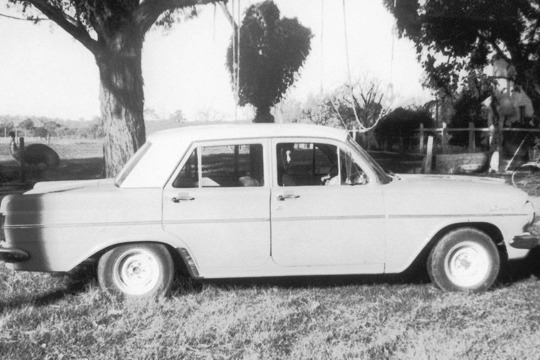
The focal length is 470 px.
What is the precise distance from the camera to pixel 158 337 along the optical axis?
11.7ft

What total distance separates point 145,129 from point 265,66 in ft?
43.2

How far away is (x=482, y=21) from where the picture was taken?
1620 cm

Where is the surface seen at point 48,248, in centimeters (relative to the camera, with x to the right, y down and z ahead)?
(-192, 59, 408)

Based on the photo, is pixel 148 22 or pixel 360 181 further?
pixel 148 22

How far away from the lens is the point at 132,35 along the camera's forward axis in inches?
305

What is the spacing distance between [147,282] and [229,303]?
783 mm

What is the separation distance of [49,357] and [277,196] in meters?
2.15

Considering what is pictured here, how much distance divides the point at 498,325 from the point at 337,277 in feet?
5.68

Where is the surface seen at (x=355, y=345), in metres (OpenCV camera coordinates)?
(0.62, 1.20, 3.40)

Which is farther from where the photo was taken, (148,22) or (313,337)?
(148,22)

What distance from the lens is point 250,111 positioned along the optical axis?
75.7 feet

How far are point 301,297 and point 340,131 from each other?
63.5 inches

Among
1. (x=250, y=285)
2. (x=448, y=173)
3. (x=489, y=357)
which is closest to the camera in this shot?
(x=489, y=357)

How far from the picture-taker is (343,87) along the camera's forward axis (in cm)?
2964

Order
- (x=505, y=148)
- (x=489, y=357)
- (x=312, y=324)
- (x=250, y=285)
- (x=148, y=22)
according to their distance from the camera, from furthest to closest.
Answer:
(x=505, y=148) → (x=148, y=22) → (x=250, y=285) → (x=312, y=324) → (x=489, y=357)

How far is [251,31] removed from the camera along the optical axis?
18266 mm

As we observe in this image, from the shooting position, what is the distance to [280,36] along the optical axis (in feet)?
63.5

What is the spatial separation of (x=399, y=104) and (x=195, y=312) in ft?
84.6

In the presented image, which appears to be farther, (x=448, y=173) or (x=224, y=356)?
(x=448, y=173)

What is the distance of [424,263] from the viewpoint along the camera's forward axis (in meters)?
5.46

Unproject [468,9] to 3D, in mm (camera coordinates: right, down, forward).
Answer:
(6727, -5763, 15953)

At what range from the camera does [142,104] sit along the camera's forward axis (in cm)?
789
